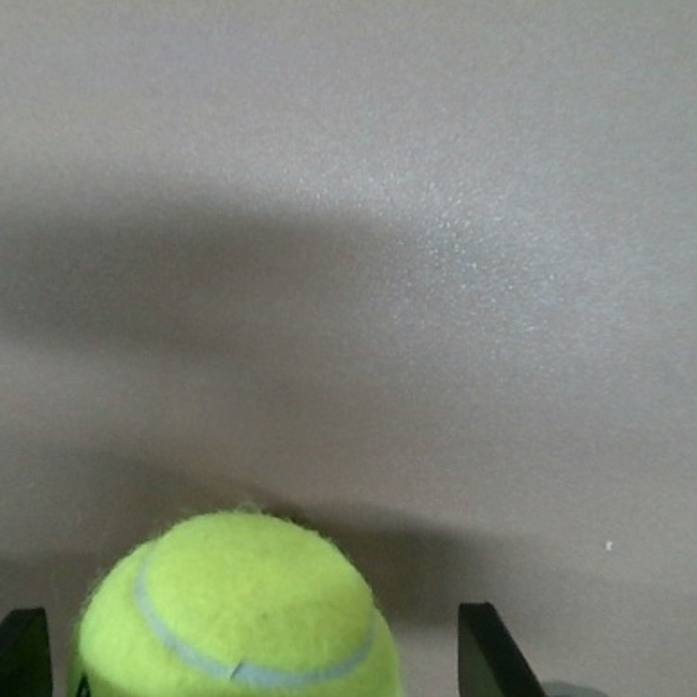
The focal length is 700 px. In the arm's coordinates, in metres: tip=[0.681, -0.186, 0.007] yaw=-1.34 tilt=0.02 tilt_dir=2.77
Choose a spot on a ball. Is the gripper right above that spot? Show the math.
Ball: pixel (234, 672)
Where the gripper would land: (254, 627)
Offset right in the image ≈ 0.000 m
Offset up in the image ≈ 0.016 m (measured parallel to the ground, though from here the point appears below the landing spot)
Image right, in the arm's axes = (cos(yaw), sin(yaw)) = (cos(-1.34), sin(-1.34)) = (0.229, -0.973)
Image up, in the arm's axes = (-sin(yaw), cos(yaw)) = (0.973, 0.229)
Move = offset right × image right + offset up × image up = 0.000 × (0.229, -0.973) + 0.016 × (0.973, 0.229) = (0.016, 0.004) m
Goal = tip + move = (0.681, -0.186) + (0.016, 0.004) = (0.697, -0.182) m
Length of the move = √(0.016² + 0.004²) = 0.016 m
Lined up (within 0.02 m)? 0.016 < 0.02, so yes
